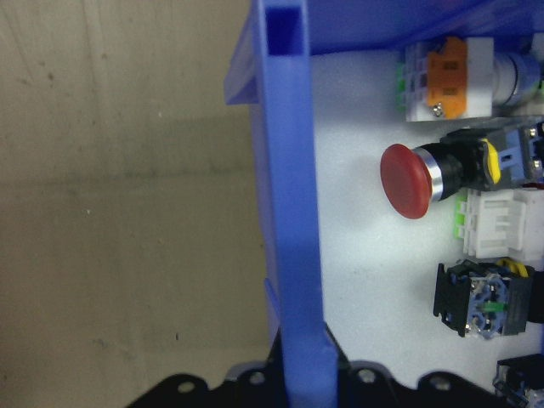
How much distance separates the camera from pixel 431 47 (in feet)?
0.583

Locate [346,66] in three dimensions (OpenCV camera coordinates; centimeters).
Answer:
(3.6, -6.9, 19.8)

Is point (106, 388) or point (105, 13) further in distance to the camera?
point (106, 388)

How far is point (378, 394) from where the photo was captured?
0.331 ft

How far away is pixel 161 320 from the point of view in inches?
12.38

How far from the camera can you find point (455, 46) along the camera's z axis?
0.175m

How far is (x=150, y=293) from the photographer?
12.17 inches

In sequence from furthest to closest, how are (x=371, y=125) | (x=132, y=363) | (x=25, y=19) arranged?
(x=132, y=363)
(x=25, y=19)
(x=371, y=125)

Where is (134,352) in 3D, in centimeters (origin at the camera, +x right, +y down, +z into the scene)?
(-11.4, 12.1, 31.8)

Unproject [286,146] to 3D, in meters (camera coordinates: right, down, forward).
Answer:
(0.002, -0.012, 0.085)

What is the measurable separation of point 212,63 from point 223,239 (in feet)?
0.427

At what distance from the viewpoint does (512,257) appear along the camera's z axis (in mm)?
207

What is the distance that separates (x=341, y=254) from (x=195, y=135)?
0.141 m

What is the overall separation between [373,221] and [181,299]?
0.571 feet

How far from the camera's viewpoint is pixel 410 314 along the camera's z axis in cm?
23.0

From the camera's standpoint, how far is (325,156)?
20.6cm

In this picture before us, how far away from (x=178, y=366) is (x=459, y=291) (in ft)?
0.754

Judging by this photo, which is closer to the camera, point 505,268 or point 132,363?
point 505,268

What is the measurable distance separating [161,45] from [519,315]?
27.7cm

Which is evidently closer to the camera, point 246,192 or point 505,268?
point 505,268

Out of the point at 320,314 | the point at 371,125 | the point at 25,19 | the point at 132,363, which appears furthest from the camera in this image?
the point at 132,363

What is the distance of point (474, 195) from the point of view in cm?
19.9

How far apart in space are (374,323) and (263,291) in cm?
11.1
